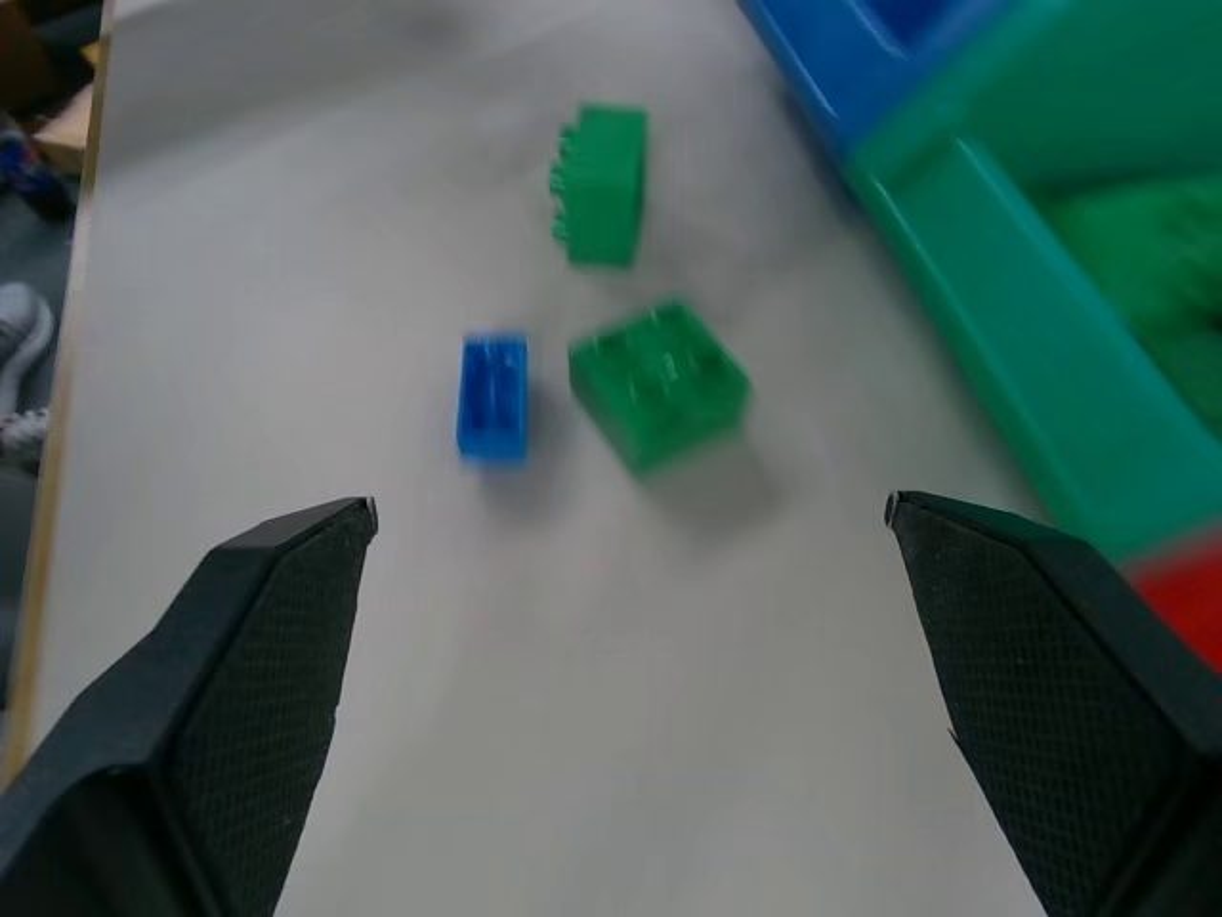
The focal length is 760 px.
Question: How far should the jaws open to grab the small blue block? Reply in plain English.
Answer: The real width of the small blue block is roughly 0.6in.

